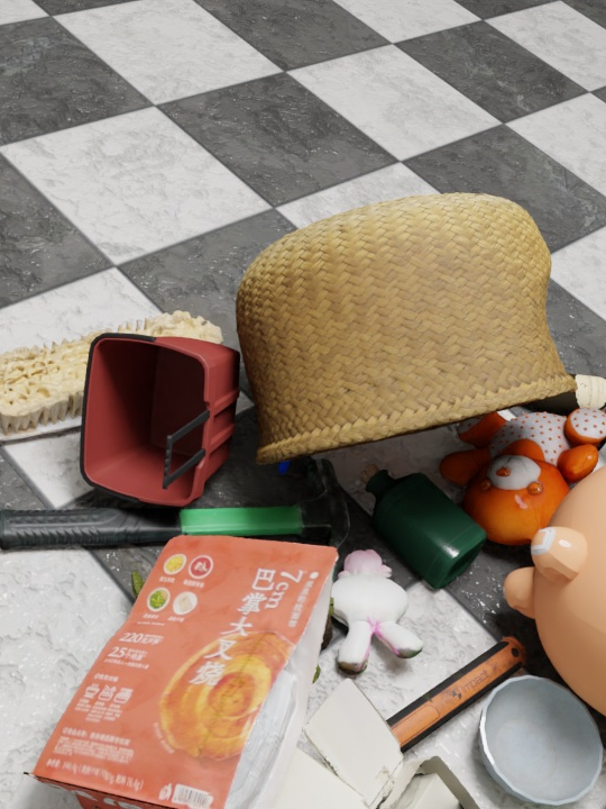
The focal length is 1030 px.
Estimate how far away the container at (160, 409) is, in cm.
89.4
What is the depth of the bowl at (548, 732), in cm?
85.9
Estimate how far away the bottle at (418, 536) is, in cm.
98.6
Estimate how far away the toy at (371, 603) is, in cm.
91.9
